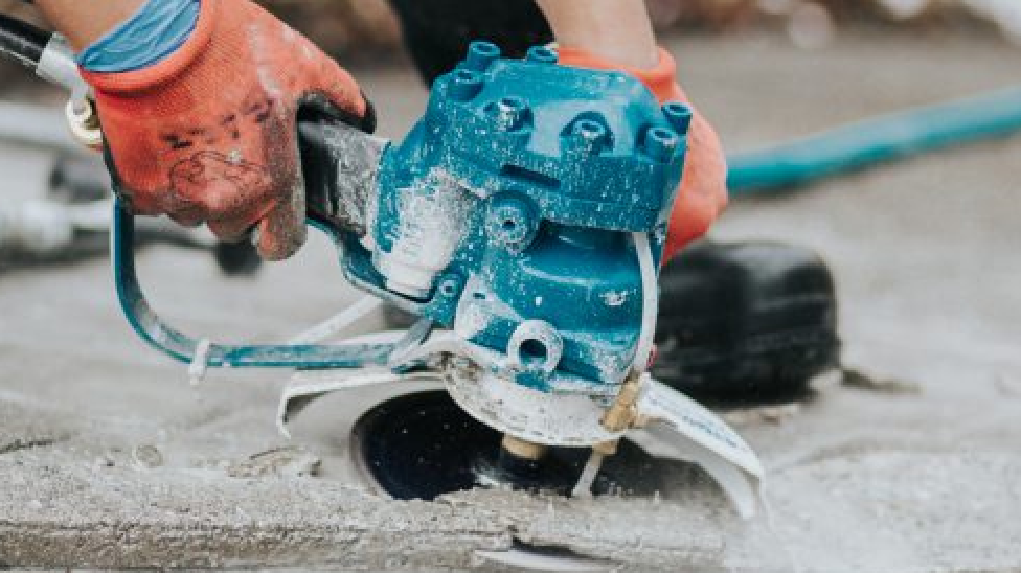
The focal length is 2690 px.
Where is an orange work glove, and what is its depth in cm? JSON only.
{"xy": [222, 124], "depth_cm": 124.5}
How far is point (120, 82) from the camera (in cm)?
123.1
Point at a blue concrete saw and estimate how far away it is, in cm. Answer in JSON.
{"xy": [490, 287], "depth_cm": 126.2}
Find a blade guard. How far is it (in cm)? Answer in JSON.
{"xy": [540, 417], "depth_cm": 127.6}
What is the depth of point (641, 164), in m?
1.229
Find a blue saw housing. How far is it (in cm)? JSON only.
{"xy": [526, 214], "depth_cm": 124.4}
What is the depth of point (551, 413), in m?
1.275
